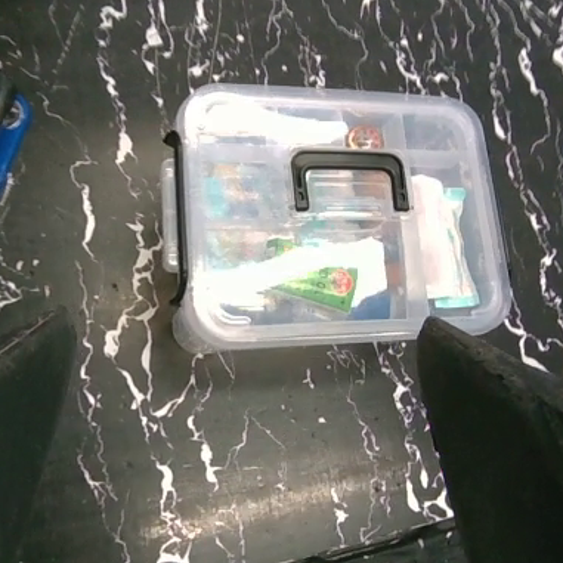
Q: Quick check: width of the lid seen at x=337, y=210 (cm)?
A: 22.7cm
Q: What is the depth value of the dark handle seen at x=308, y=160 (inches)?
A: 14.6in
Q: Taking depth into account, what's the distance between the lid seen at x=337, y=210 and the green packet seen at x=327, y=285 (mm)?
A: 49mm
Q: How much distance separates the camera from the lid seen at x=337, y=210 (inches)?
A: 14.5in
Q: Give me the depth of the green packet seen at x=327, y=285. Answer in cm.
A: 35.9cm
